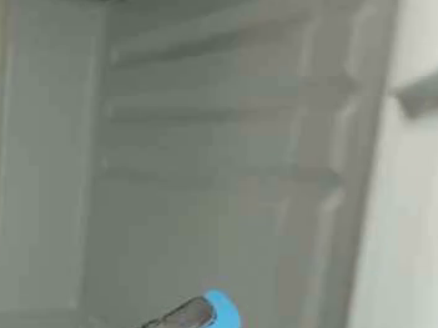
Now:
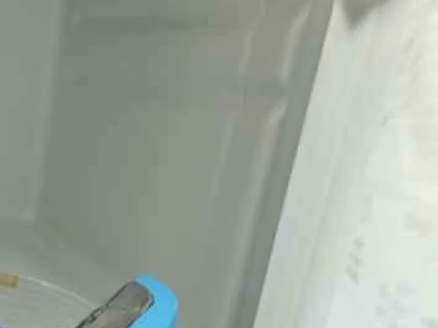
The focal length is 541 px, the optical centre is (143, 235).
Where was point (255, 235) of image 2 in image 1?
[323, 323]
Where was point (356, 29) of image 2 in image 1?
[414, 124]
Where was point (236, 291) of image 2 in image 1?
out of view
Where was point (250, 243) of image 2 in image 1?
out of view
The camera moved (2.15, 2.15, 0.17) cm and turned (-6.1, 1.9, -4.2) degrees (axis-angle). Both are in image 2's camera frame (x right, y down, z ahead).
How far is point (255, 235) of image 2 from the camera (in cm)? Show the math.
Match in image 1: (323, 323)
Lens distortion: small
With the camera's turn undone = (323, 323) rotated by (6.1, -1.9, 4.2) degrees = (296, 276)
Parallax in x = 296 − 255 = 41 px
Pixels from centre = 296 − 143 = 153 px
Depth = (focal length × move right − pixels from centre × move ahead) / parallax = (541 × 2.15 − 153 × 0.17) / 41 = (1163.15 − 26.01) / 41 = 1137.14 / 41 = 27.7 cm
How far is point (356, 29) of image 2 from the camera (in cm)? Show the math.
Match in image 1: (414, 124)
Lens distortion: small
With the camera's turn undone = (414, 124) rotated by (6.1, -1.9, 4.2) degrees = (408, 85)
Parallax in y = 85 − 29 = 56 px
Pixels from centre = 85 − 235 = -150 px
Depth = (focal length × move down − pixels from centre × move ahead) / parallax = (541 × 2.15 − (-150) × 0.17) / 56 = (1163.15 − (-25.5)) / 56 = 1188.65 / 56 = 21.2 cm
